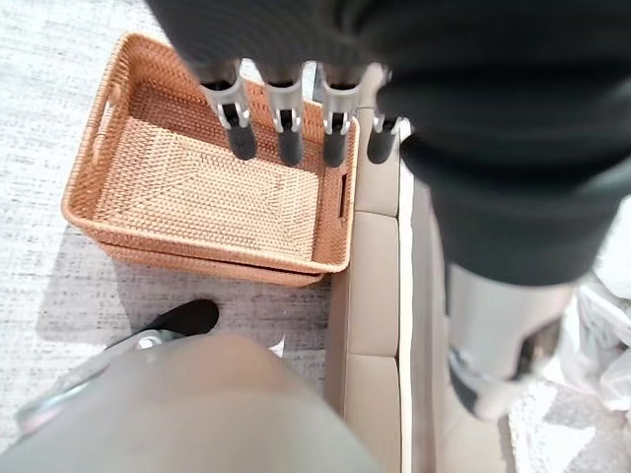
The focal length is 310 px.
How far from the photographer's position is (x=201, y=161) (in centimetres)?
58.9

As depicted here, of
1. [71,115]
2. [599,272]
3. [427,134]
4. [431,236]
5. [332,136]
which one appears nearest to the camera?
[427,134]

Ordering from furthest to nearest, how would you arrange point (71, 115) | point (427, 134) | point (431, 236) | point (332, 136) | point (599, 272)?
1. point (71, 115)
2. point (431, 236)
3. point (599, 272)
4. point (332, 136)
5. point (427, 134)

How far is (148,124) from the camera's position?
56.8cm

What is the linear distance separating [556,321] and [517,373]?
1.7 centimetres

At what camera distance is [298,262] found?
1.579 ft

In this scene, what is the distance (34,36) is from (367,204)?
81.6 centimetres

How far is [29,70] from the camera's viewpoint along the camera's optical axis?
63.9cm

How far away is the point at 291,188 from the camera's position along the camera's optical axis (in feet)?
2.096

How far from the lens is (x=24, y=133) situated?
2.012 ft

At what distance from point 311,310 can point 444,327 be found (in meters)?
0.343

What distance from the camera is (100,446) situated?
142mm

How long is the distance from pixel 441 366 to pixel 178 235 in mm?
476

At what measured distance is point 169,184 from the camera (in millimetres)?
562

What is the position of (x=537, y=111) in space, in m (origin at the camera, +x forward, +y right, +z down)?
(0.046, 0.032, -0.021)

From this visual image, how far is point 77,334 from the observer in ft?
1.857

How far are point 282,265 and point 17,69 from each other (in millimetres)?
718

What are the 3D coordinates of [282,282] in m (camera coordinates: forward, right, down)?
(0.630, -0.081, 0.058)

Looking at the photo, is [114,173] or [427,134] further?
[114,173]

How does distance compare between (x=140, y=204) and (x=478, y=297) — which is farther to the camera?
(x=140, y=204)

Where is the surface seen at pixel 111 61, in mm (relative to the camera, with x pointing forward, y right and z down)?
(452, -309, -285)

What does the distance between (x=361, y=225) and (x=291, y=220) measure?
0.511 feet

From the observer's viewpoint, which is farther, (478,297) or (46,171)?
(46,171)
